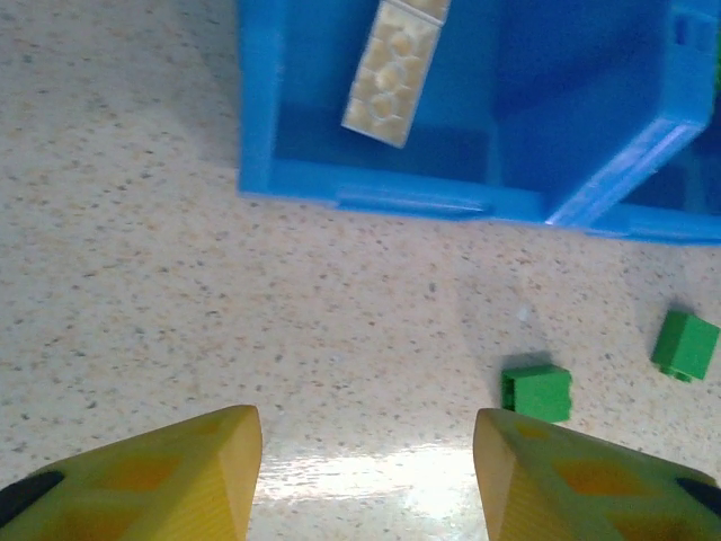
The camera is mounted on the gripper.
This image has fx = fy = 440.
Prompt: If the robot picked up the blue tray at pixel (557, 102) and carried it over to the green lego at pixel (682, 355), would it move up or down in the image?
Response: down

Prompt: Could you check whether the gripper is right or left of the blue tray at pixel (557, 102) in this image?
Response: left

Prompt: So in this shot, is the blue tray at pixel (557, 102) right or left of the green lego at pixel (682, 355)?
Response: left

